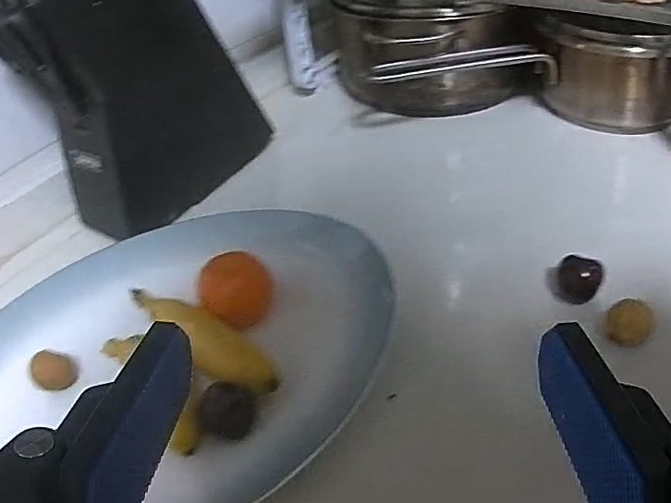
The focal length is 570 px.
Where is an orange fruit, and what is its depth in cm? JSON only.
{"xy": [235, 286], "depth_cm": 31.0}
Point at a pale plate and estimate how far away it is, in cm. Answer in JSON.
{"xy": [327, 331], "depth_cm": 31.3}
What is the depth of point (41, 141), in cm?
42.7
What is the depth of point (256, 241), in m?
0.375
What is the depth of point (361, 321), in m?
0.311
